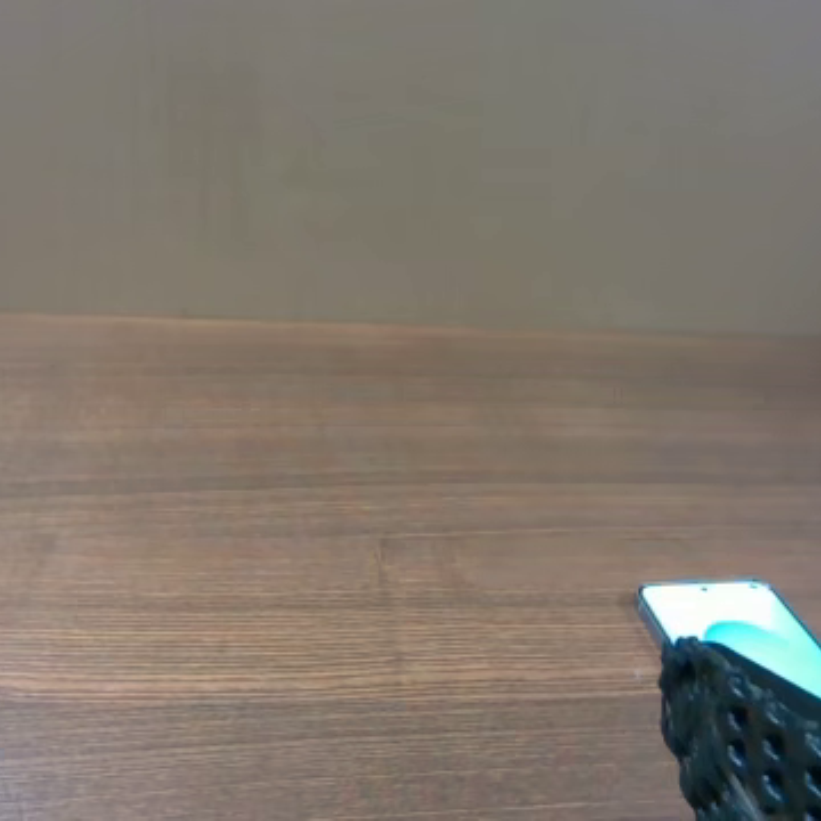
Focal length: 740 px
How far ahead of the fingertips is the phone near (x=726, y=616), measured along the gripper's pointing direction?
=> About 19.4 cm
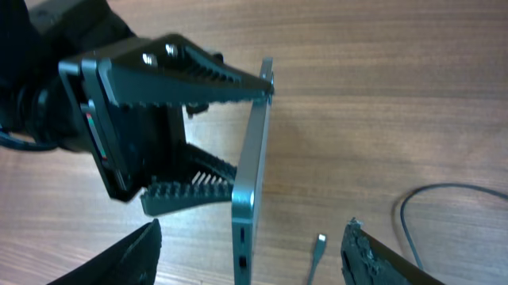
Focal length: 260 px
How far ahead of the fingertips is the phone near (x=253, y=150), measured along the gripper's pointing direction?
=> About 2.0 cm
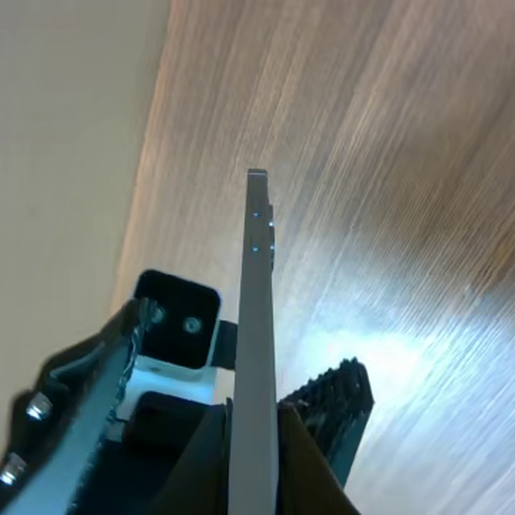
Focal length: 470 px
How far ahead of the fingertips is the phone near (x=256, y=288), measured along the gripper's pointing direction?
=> About 2.6 cm
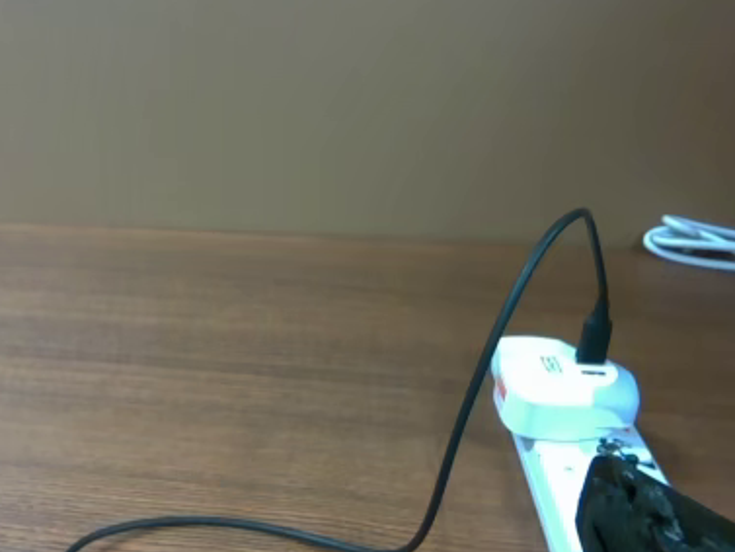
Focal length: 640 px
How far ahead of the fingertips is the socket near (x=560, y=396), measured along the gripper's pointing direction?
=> About 19.6 cm
